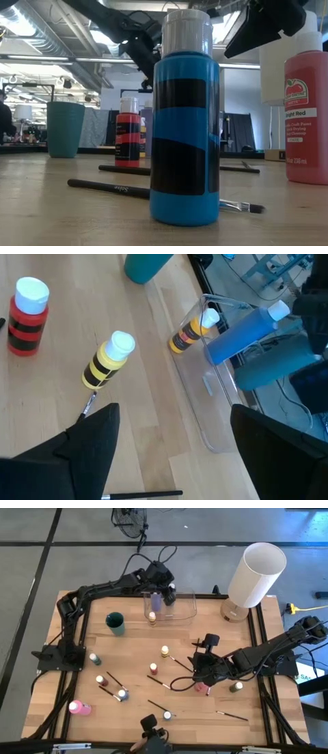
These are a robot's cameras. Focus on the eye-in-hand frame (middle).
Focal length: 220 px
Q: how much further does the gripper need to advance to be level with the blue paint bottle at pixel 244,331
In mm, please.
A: The blue paint bottle at pixel 244,331 is 302 mm ahead.
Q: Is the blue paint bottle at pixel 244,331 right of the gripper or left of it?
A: Confirmed: right.
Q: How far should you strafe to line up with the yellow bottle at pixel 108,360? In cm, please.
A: Probably 6.3 cm left.
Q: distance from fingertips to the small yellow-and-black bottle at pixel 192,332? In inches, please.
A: It's 11.1 in.
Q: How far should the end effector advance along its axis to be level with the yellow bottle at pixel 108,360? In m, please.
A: 0.137 m or so.
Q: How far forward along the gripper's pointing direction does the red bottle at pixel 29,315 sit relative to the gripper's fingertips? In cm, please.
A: Something like 12.2 cm.
